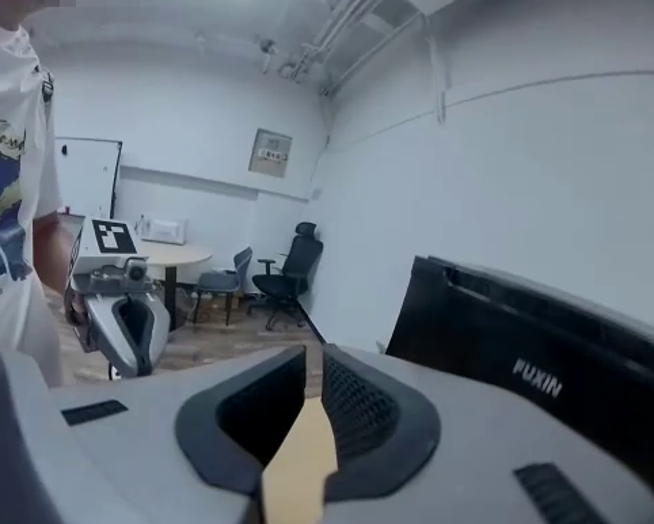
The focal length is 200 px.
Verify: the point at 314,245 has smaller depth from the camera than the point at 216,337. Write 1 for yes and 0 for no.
0

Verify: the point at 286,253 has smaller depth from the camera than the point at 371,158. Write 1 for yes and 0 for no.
0

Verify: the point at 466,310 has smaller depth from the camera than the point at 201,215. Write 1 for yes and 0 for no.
1

